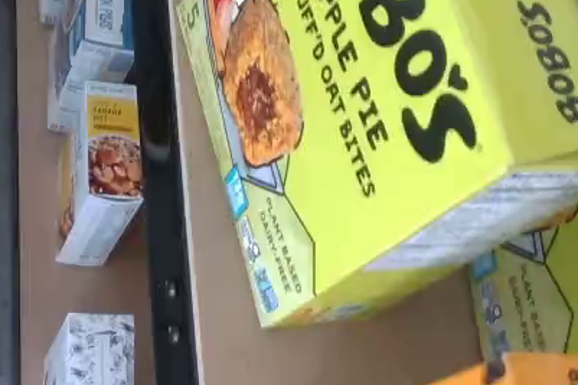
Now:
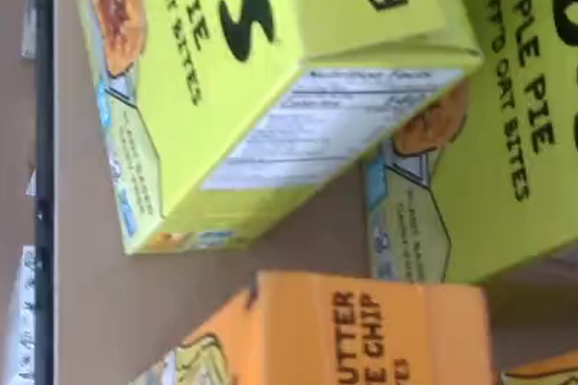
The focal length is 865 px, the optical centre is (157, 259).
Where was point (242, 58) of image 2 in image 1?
[432, 159]
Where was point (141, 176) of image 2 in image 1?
[288, 257]
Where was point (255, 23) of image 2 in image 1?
[451, 131]
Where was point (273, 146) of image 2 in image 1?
[445, 233]
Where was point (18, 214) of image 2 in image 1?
[49, 281]
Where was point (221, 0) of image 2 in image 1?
[405, 109]
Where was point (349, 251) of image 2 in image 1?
[458, 321]
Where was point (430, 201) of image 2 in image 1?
[547, 275]
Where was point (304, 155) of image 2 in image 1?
[466, 239]
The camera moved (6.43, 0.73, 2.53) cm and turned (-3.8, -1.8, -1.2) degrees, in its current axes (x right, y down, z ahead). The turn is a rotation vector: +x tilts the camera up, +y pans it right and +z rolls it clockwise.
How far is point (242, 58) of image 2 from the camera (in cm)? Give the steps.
In image 1: (432, 159)
Lens distortion: small
With the camera's turn undone = (432, 159) rotated by (3.8, 1.8, 1.2) degrees = (468, 105)
Parallax in x = 468 - 242 = 226 px
Pixels from centre = 468 - 157 = 311 px
Depth = (focal length × move right - pixels from centre × move ahead) / parallax = (865 × 6.43 - 311 × 2.53) / 226 = (5561.95 - 786.83) / 226 = 4775.12 / 226 = 21.1 cm
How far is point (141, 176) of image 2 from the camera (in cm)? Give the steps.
In image 1: (288, 257)
Lens distortion: small
With the camera's turn undone = (288, 257) rotated by (3.8, 1.8, 1.2) degrees = (317, 202)
Parallax in x = 317 - 141 = 176 px
Pixels from centre = 317 - 157 = 160 px
Depth = (focal length × move right - pixels from centre × move ahead) / parallax = (865 × 6.43 - 160 × 2.53) / 176 = (5561.95 - 404.8) / 176 = 5157.15 / 176 = 29.3 cm
